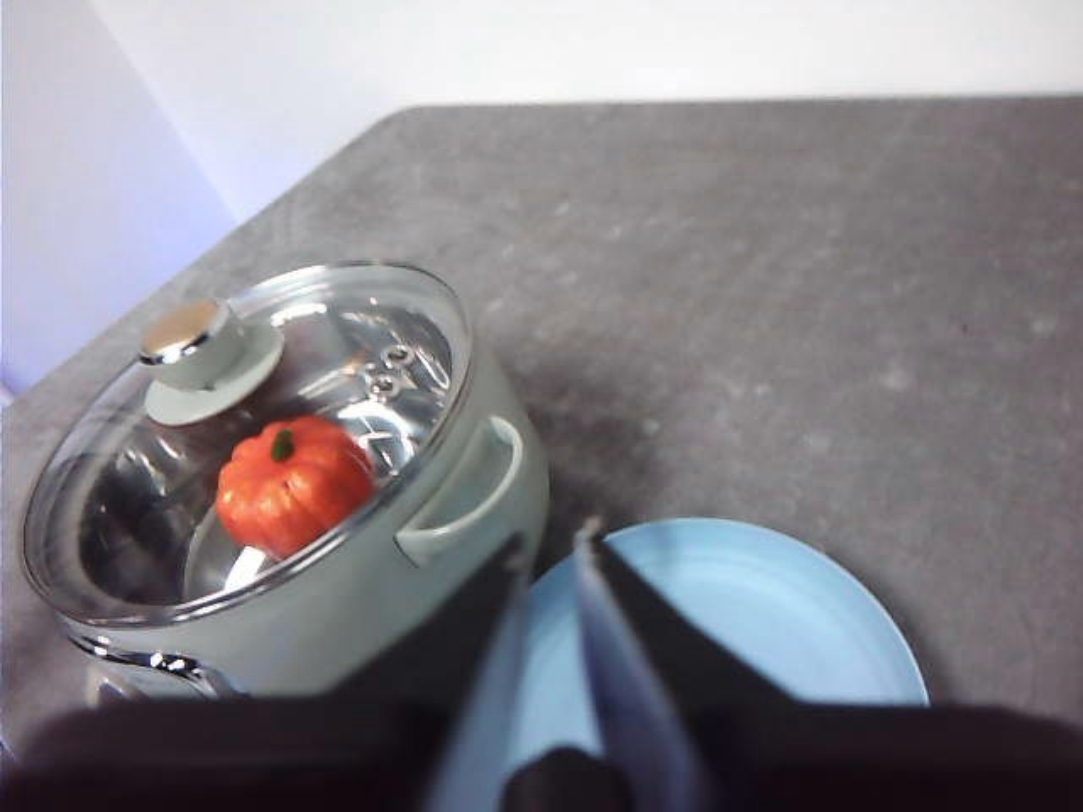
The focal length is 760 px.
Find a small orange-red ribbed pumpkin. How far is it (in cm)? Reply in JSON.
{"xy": [295, 481], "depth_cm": 39.4}
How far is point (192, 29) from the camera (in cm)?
117.0
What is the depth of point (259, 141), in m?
1.280
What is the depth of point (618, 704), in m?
0.098
